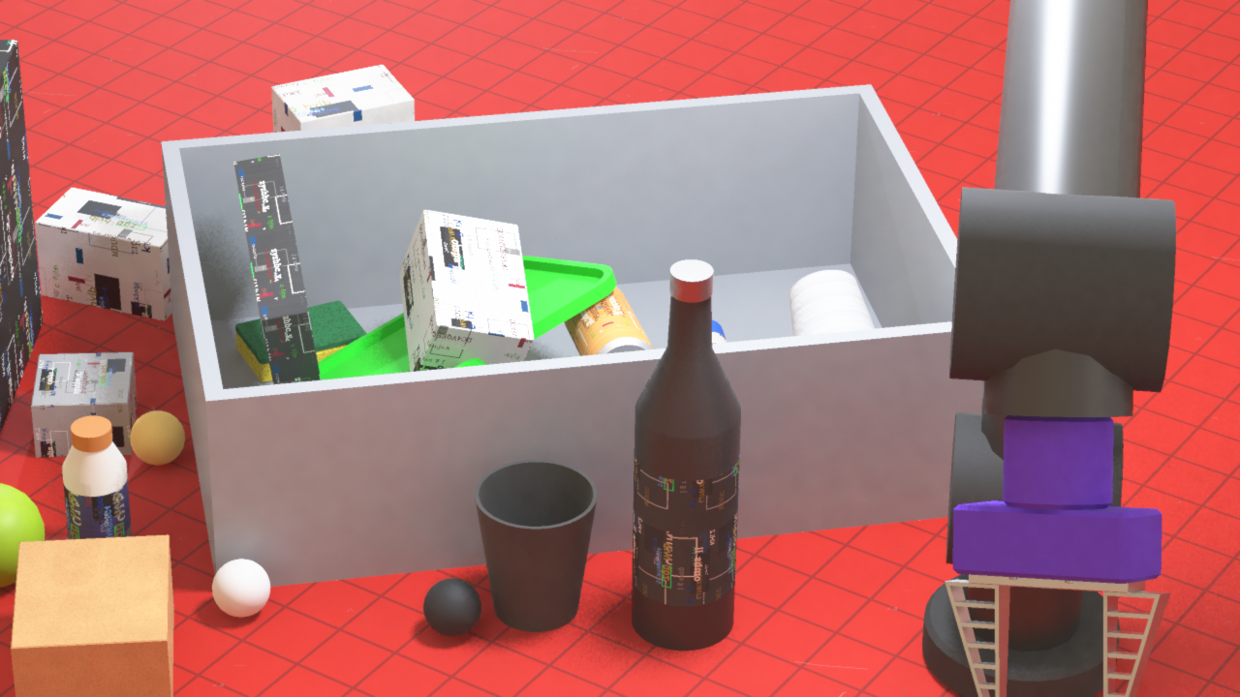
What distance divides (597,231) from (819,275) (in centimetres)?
29.8

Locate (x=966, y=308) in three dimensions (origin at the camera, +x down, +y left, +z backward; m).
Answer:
(-0.022, -0.189, -1.878)

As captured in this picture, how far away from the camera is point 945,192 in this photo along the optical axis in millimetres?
3115

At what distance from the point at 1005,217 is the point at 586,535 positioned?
69.7cm

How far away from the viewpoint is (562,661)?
2511 millimetres

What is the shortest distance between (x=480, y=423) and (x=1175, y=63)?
1.07m

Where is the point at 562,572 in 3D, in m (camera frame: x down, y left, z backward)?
(0.163, 0.042, -2.511)

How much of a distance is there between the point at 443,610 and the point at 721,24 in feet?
3.45

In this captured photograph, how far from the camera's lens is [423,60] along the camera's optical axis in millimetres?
3325

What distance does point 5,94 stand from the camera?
8.943 ft

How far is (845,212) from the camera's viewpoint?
9.744ft

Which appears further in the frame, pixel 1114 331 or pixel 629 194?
pixel 629 194

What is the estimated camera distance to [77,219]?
2.91 meters

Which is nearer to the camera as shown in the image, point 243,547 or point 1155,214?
point 1155,214

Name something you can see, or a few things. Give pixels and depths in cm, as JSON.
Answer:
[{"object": "ball", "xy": [157, 438], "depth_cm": 269.6}]

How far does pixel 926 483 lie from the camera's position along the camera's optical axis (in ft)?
8.71

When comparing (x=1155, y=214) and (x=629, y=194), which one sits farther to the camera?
(x=629, y=194)

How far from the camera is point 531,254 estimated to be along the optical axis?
9.616ft
